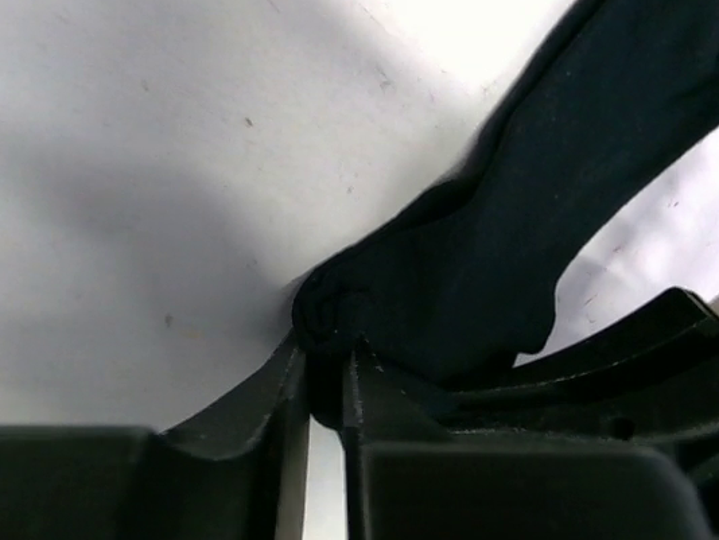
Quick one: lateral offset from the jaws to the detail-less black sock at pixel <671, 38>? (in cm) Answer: Looks like 11 centimeters to the right.
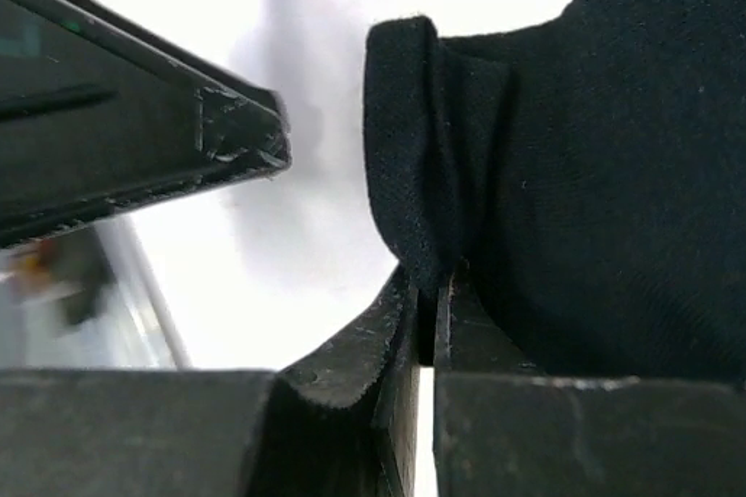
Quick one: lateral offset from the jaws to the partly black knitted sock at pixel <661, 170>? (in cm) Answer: Looks like 5 centimeters to the right.
